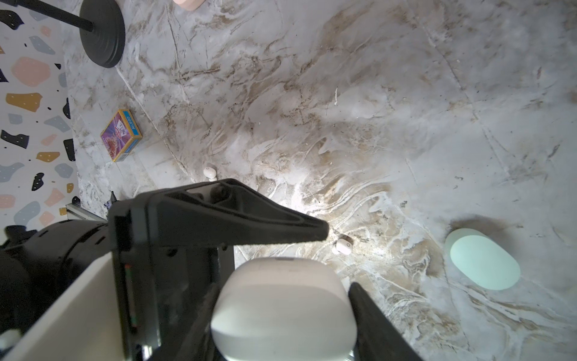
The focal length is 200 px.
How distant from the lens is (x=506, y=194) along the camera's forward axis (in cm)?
20.2

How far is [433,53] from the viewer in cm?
20.6

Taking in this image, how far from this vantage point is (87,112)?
0.451 m

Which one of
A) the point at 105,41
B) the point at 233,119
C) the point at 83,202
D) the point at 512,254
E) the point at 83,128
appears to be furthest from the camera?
the point at 83,202

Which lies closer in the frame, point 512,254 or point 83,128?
point 512,254

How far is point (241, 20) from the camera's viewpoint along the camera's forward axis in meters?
0.278

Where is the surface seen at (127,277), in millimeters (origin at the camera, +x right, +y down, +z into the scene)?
(-75, 44, 96)

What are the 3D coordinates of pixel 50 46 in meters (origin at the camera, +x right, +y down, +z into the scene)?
(-0.556, -0.296, 0.479)

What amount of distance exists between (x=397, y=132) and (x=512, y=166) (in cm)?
10.7

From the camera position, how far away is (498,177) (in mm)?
202

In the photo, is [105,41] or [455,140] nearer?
[455,140]

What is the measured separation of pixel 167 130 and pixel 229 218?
1.127ft

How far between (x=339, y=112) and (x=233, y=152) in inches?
6.61

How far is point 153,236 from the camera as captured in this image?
0.089 m

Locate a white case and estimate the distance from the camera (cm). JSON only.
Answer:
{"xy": [281, 312], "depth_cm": 7.5}

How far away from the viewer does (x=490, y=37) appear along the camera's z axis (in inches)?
7.40

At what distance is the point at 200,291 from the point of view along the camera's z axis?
0.391 ft

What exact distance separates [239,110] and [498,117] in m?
0.298
